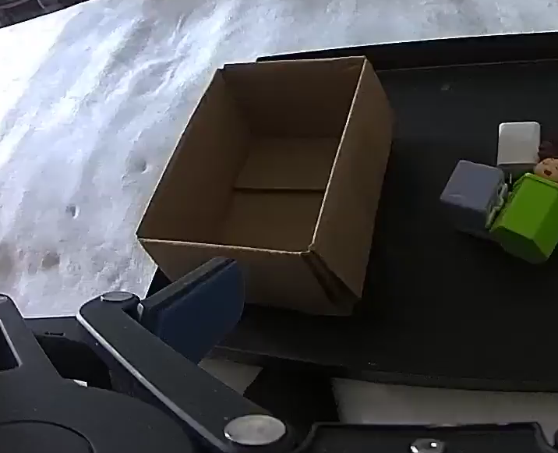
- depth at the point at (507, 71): 49 centimetres
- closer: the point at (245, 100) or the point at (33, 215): The point at (245, 100)
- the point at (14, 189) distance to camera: 71 centimetres
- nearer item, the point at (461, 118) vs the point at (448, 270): The point at (448, 270)
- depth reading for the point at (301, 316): 43 centimetres
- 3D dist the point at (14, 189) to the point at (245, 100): 38 centimetres
